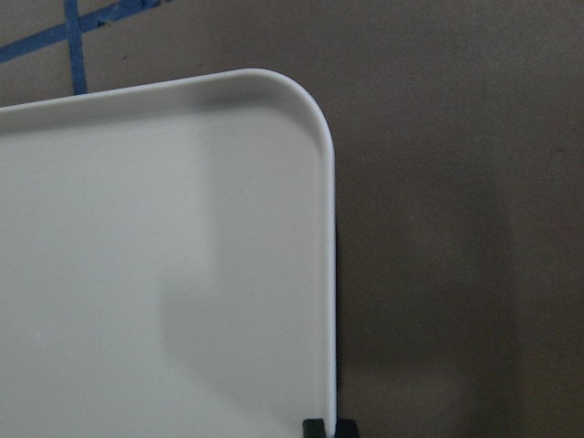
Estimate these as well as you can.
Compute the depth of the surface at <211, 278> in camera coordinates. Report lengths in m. 0.195m.
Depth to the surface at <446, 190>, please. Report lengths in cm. 17.5cm.
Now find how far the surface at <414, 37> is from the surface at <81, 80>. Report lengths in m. 0.185m.
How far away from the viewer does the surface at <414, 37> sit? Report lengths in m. 0.178m.
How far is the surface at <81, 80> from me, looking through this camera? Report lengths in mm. 243mm.
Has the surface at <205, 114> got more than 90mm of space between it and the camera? Yes.
